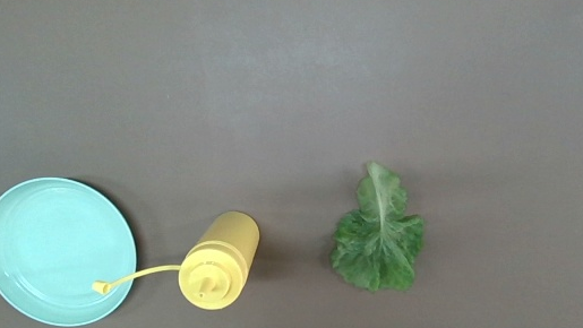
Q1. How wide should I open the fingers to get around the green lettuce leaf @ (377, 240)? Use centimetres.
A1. Approximately 11.0 cm.

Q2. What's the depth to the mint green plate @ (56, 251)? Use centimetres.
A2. Close to 57.6 cm.

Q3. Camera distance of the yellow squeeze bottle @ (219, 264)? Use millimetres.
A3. Close to 406 mm.

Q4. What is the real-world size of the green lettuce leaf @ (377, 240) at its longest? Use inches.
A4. 6.2 in or so.

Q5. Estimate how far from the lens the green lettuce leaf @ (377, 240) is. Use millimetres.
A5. Around 554 mm.

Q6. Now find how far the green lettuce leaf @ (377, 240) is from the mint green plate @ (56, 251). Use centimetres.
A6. approx 42.2 cm

